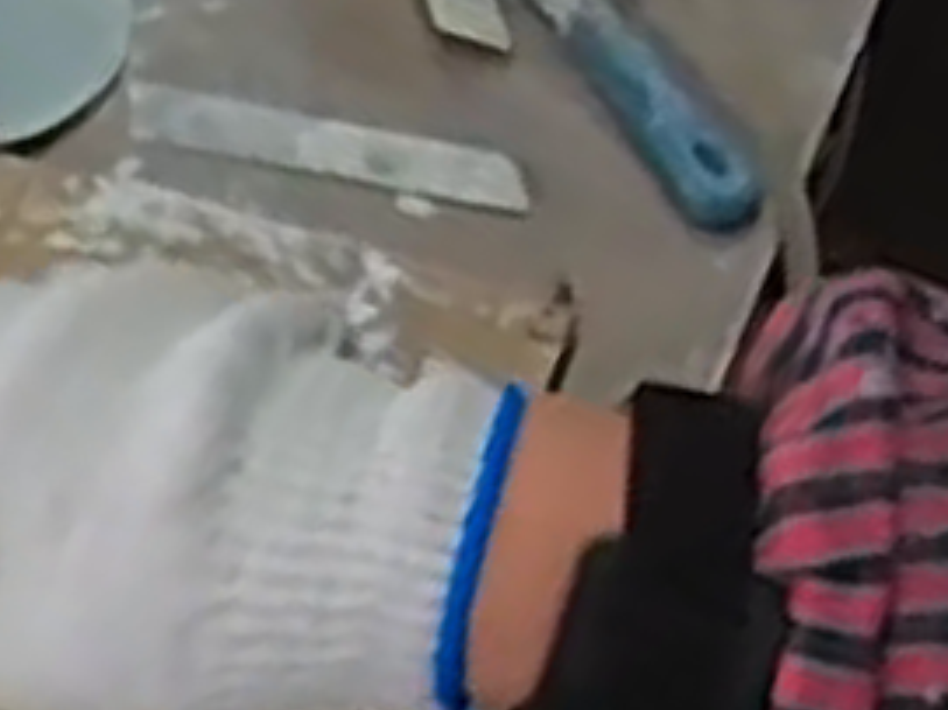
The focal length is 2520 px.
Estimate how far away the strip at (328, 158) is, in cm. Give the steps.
Edges: (129, 110), (527, 188)
Real size ≈ 10.0 cm
Apparent size = √((527 - 129)² + (188 - 110)²) = 406 px
Depth = focal length · real size / apparent size = 2520 · 10.0 / 406 = 62.1 cm
